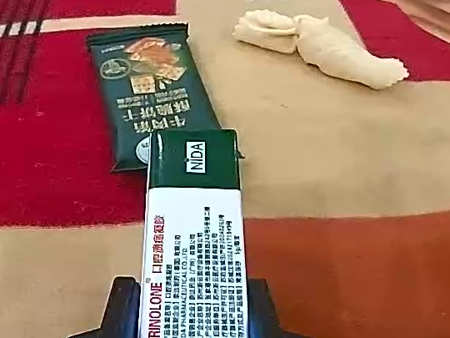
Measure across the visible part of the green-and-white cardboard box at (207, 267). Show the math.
True span ≈ 2.3 cm
Edge pixels: (142, 267), (246, 267)
Apparent span = 246 − 142 = 104 px
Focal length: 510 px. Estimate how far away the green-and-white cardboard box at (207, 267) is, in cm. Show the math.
Depth = focal length × true span / apparent span = 510 × 2.3 / 104 = 11.3 cm
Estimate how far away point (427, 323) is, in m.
0.17
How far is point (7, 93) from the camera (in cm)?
24.1
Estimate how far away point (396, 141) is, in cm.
22.2
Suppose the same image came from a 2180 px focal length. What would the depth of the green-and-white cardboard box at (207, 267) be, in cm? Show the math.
Depth = focal length × true span / apparent span = 2180 × 2.3 / 104 = 48.2 cm
